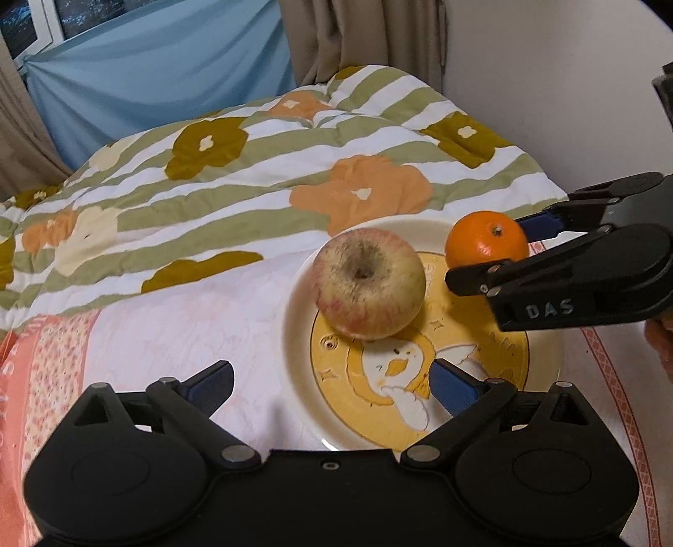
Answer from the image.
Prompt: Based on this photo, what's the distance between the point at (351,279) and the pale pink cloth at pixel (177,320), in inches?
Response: ~6.5 inches

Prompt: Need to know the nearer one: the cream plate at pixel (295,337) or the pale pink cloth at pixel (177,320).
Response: Going with the cream plate.

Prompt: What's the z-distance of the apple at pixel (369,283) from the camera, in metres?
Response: Approximately 0.178 metres.

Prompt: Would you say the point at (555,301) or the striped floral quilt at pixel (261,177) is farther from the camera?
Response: The farther one is the striped floral quilt at pixel (261,177).

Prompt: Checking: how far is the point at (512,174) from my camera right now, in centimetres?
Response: Around 55.0 centimetres.

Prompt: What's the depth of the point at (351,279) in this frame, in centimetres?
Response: Close to 18.0 centimetres.

